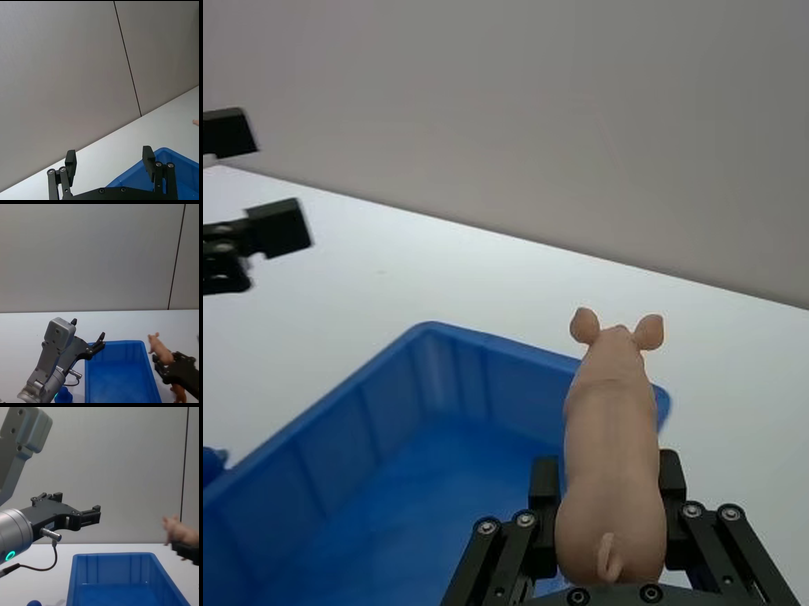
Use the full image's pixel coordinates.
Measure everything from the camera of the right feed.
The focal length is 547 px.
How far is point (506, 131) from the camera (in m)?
0.57
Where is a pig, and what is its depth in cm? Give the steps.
Pixel: (608, 442)
Edge pixels: (564, 446), (659, 446)
Span in pixels = 659 - 564 = 95 px
Actual span: about 2.7 cm
Distance = focal length * actual span / span in pixels = 547 * 2.7 / 95 = 15.5 cm
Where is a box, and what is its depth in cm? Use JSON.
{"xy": [493, 357], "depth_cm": 34.7}
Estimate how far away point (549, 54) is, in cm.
50.9
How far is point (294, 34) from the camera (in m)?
0.62
